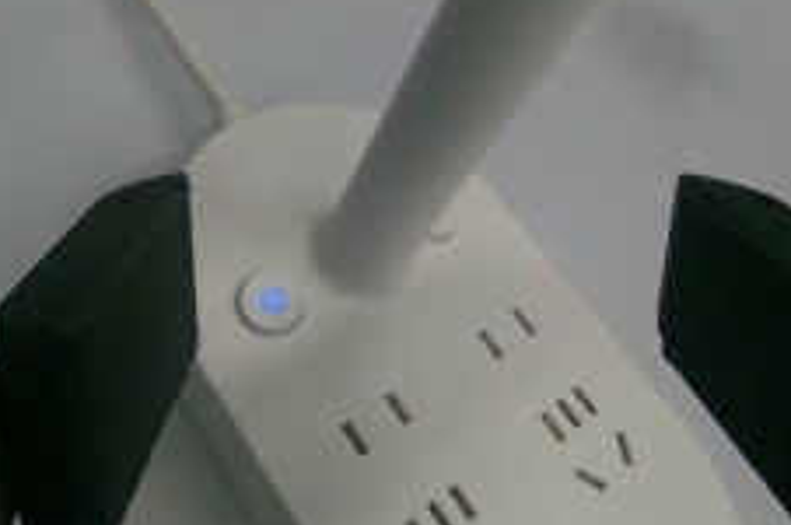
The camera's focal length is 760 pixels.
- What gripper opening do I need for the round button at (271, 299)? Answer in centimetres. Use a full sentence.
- For the round button at (271, 299), the width is 1.4 cm.
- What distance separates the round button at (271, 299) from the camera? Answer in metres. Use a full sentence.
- Relative to the camera, the round button at (271, 299) sits at a depth of 0.176 m.
